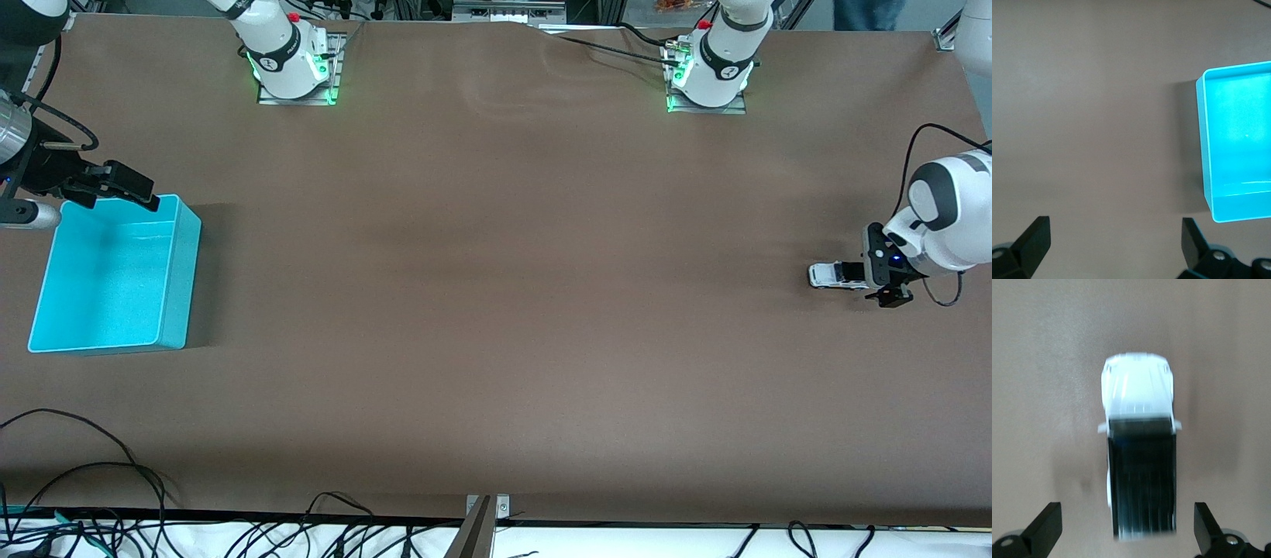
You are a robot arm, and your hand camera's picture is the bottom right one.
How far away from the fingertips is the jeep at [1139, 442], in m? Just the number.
0.058
